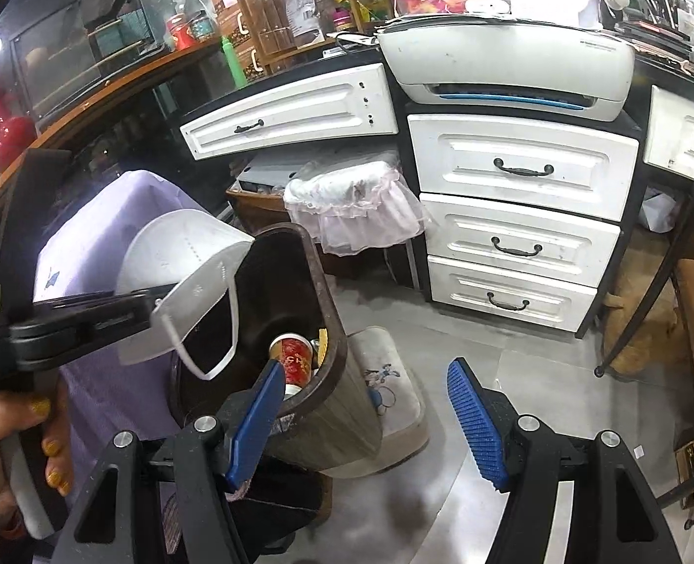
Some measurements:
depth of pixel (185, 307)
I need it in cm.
The camera is 15.2 cm from pixel (185, 307).

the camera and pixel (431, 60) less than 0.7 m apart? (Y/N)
Y

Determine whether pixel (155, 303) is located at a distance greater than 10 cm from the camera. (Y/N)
Y

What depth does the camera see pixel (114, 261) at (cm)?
That's 23.8 cm.

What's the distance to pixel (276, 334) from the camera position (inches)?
22.9 in, roughly.

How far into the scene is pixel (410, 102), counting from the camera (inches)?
That's 19.1 in.

